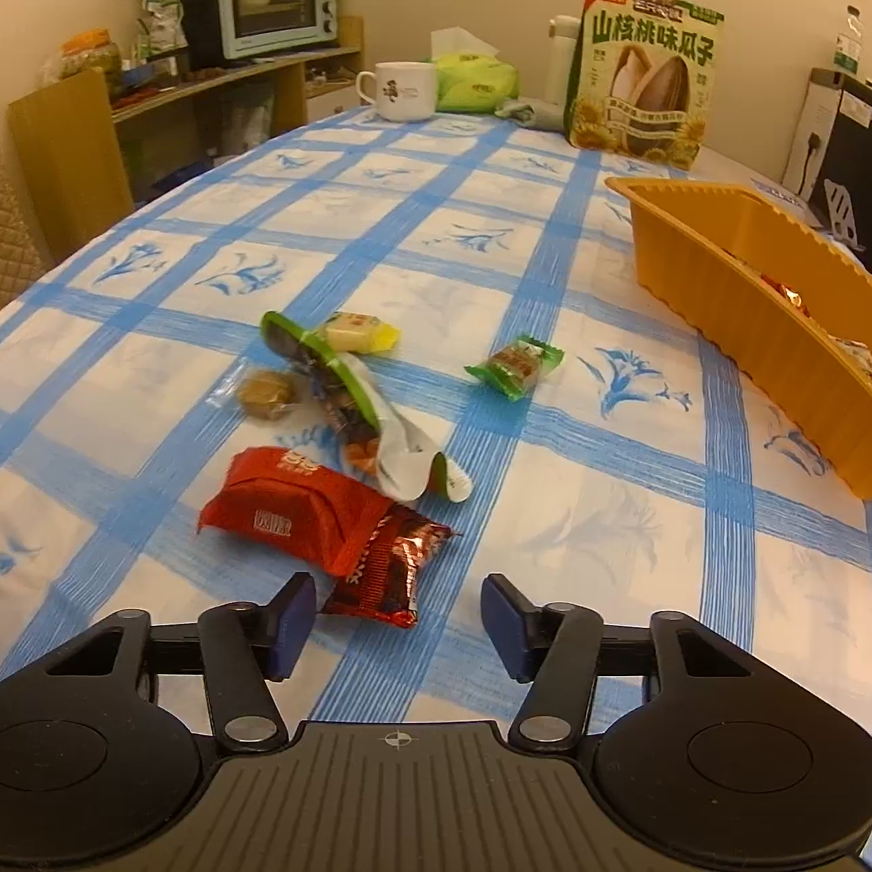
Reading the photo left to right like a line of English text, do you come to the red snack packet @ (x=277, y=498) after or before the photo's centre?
Before.
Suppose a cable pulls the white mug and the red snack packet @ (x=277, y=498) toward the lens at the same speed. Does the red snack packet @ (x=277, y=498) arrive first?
Yes.
